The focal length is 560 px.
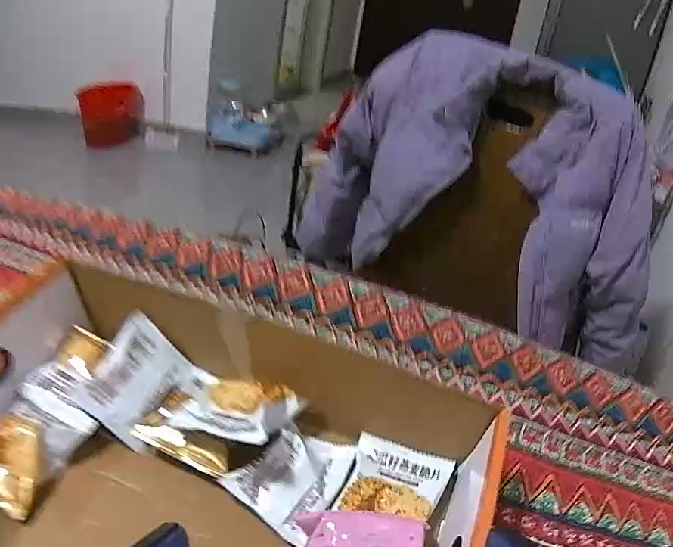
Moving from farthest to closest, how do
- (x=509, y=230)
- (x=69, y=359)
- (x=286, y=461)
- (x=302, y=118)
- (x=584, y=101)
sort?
(x=302, y=118), (x=509, y=230), (x=584, y=101), (x=69, y=359), (x=286, y=461)

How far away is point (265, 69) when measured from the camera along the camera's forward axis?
3189mm

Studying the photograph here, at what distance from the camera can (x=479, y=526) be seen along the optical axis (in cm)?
23.9

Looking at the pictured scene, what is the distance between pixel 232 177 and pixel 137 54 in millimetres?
917

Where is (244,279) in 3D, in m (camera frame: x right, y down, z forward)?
(-0.082, 0.004, 0.504)

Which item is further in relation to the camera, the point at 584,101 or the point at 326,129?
the point at 326,129

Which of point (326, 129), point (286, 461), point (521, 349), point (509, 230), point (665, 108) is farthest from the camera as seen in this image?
point (665, 108)

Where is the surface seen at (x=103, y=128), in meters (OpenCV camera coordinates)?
(-1.149, -0.779, 2.616)

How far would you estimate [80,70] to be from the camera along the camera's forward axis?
2.76m

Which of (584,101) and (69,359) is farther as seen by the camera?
(584,101)

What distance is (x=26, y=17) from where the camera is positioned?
2.67m

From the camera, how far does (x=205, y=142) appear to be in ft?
9.14

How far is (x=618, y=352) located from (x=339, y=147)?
717 mm

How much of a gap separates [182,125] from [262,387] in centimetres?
268.7

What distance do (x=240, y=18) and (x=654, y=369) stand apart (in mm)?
2484

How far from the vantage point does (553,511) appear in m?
0.33

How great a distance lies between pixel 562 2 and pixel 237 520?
107.26 inches

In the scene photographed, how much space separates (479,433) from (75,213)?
0.48 m

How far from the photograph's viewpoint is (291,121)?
10.640ft

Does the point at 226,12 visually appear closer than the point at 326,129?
No

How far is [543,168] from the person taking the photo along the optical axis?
941 millimetres

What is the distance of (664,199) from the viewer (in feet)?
5.17

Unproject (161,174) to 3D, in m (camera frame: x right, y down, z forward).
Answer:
(-0.782, -0.474, 2.455)
